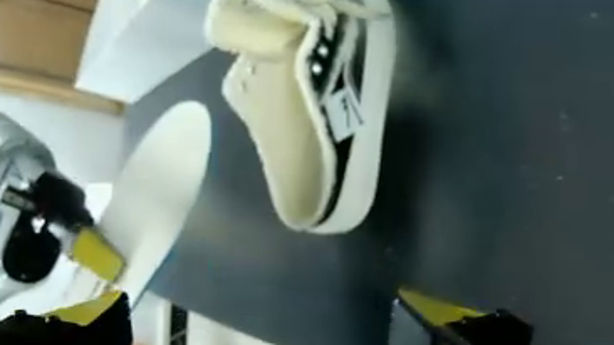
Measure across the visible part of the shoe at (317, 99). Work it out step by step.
Actual size ≈ 12.6 cm
Opposite edges: (241, 118), (389, 82)
Size in pixels = √((389 − 241)² + (118 − 82)²) = 152 px
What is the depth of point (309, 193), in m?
0.291
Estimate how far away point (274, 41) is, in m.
0.291
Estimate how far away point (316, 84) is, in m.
0.235
